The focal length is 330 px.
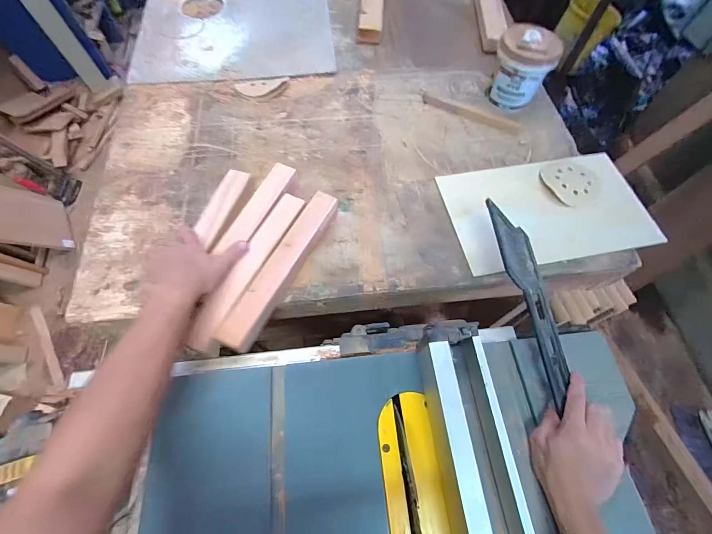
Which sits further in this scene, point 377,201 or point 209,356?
point 377,201

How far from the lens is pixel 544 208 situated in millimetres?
661

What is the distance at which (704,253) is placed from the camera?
1.36 m

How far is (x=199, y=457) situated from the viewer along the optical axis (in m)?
0.42

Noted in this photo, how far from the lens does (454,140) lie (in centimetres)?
73.3

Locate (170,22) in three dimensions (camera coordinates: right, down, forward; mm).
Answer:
(-498, -658, 899)

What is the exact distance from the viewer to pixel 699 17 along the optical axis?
1.53m

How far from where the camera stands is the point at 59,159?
5.801 ft

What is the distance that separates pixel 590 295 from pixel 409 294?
2.096ft

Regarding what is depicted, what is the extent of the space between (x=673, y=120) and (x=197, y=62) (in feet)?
6.44

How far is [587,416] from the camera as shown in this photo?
0.42m

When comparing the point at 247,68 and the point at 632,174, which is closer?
the point at 247,68

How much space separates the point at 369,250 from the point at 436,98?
0.45 metres

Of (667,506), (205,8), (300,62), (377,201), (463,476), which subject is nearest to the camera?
(463,476)

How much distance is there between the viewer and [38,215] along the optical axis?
1.53 meters

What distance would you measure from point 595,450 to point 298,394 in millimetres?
378

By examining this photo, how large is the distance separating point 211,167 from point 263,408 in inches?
18.81

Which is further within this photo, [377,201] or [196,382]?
[377,201]

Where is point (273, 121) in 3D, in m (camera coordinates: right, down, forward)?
(-0.183, -0.323, 0.742)

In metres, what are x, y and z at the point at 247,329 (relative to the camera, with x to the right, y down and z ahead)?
(-0.159, 0.092, 0.488)

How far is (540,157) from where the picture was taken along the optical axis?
28.68 inches

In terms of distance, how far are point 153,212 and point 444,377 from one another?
581 mm

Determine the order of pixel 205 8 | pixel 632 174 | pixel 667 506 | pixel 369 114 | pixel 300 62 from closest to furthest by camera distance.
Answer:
pixel 369 114 < pixel 300 62 < pixel 205 8 < pixel 667 506 < pixel 632 174
